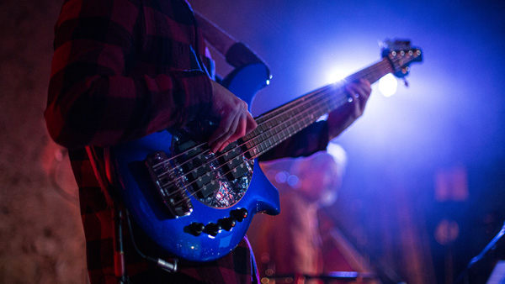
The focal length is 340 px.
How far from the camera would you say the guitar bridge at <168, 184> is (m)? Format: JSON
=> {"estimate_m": 0.53}
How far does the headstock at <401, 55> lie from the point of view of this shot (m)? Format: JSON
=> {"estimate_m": 1.25}
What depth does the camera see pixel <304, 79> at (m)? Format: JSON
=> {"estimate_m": 1.61}
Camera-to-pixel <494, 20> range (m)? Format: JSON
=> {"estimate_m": 1.57}
